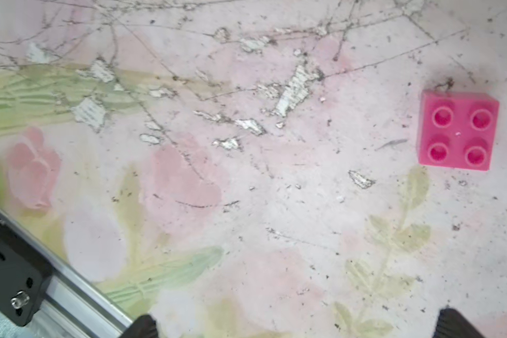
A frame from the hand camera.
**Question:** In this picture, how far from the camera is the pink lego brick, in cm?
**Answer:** Roughly 16.2 centimetres

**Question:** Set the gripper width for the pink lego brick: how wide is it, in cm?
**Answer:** Roughly 3.4 centimetres

